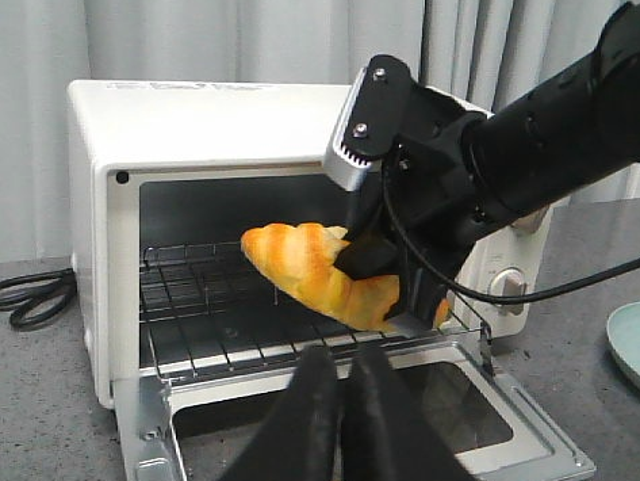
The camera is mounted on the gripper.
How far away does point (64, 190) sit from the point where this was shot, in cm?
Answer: About 66.8 centimeters.
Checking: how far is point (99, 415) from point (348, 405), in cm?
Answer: It comes to 44.3 centimeters.
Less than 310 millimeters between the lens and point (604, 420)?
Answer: no
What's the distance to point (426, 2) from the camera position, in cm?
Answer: The depth is 76.7 centimeters.
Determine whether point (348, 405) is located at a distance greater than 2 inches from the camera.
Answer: yes
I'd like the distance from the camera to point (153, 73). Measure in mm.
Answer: Estimated at 677 millimeters.
